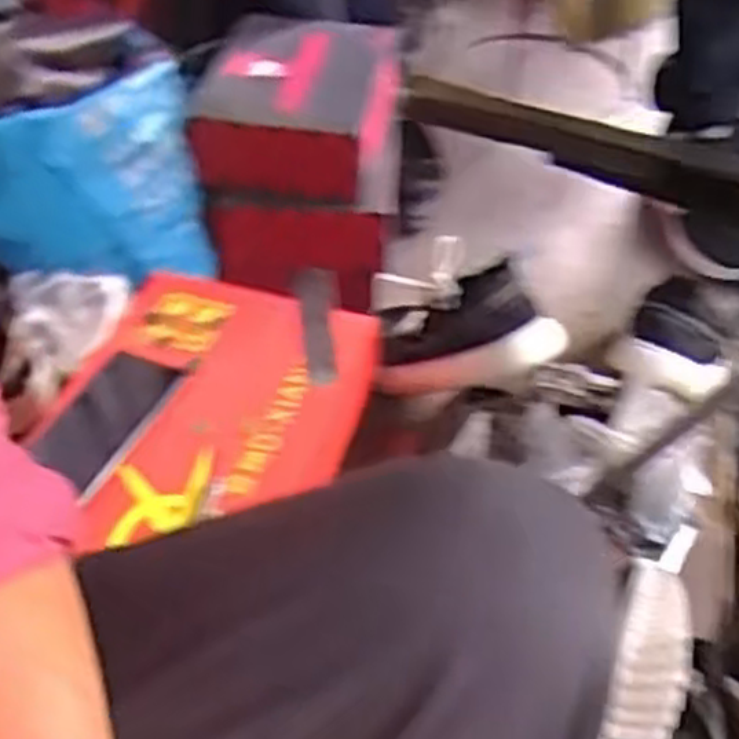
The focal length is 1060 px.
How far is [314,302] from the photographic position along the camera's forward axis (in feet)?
3.112

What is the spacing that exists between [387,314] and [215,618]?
2.197ft

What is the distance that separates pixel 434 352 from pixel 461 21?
82.8 centimetres

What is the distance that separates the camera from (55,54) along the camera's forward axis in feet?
3.232

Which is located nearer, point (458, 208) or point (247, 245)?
point (247, 245)

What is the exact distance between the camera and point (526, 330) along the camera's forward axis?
0.891m

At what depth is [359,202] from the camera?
100.2 centimetres

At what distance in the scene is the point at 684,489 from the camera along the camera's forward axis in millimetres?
826

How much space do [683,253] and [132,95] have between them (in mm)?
591

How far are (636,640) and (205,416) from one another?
1.277 ft

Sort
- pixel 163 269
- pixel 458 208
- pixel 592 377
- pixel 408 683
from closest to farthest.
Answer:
1. pixel 408 683
2. pixel 592 377
3. pixel 163 269
4. pixel 458 208

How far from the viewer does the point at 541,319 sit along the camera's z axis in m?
0.884

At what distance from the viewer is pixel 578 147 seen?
607mm

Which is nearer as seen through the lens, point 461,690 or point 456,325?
point 461,690

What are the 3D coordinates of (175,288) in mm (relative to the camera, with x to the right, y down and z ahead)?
(-167, -71, 949)

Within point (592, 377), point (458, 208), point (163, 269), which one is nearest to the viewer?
point (592, 377)

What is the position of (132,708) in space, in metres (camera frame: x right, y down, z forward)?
(-0.078, 0.112, 0.360)

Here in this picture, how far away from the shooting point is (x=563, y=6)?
137.3 cm

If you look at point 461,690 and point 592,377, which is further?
point 592,377

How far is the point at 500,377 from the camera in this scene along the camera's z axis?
894 millimetres

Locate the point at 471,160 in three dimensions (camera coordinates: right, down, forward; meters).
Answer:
(0.119, -0.241, 1.220)

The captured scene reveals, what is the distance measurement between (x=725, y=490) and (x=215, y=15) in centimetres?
72.5

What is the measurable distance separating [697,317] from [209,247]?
44.2cm
